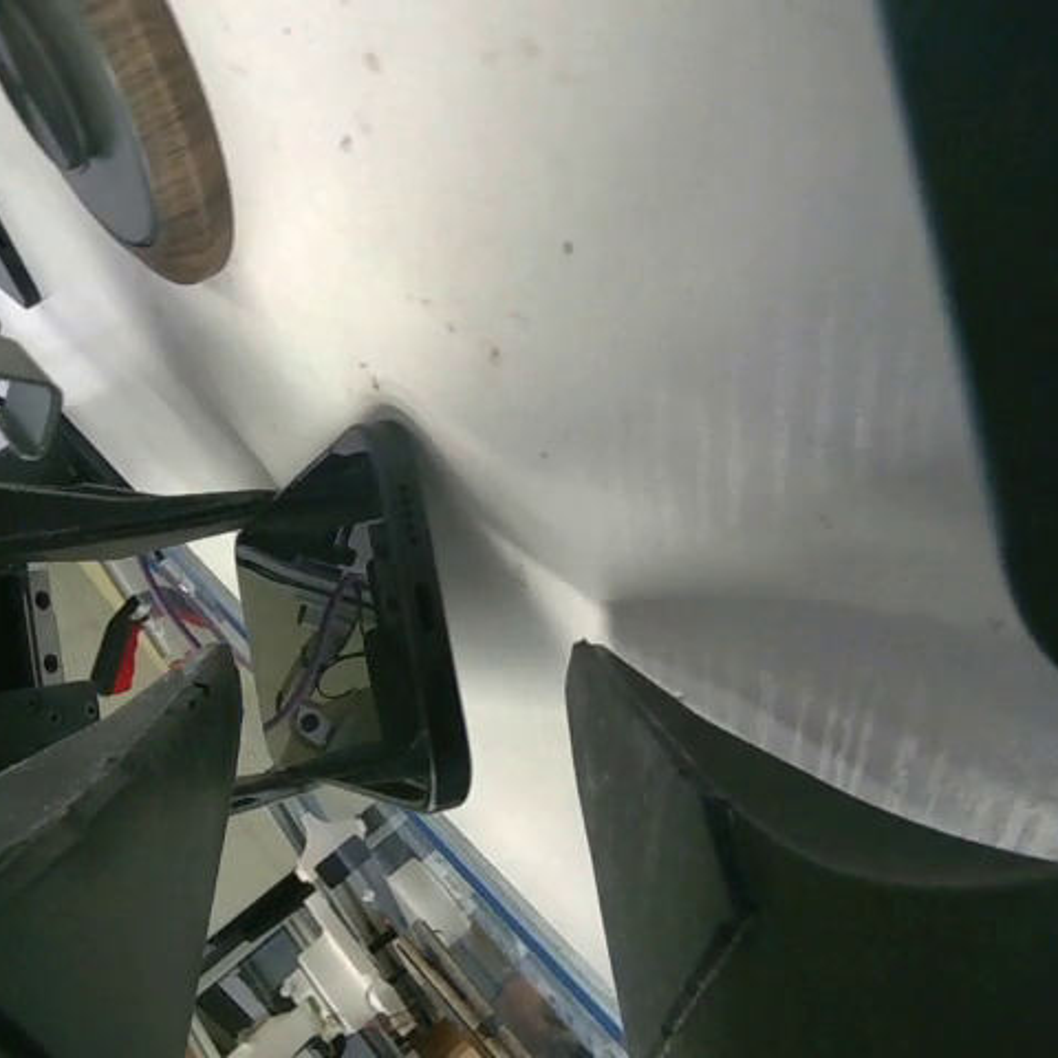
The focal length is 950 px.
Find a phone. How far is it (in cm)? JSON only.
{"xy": [340, 578], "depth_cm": 18.6}
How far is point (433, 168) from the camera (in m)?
0.118
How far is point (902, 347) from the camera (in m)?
0.078
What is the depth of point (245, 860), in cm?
287.5
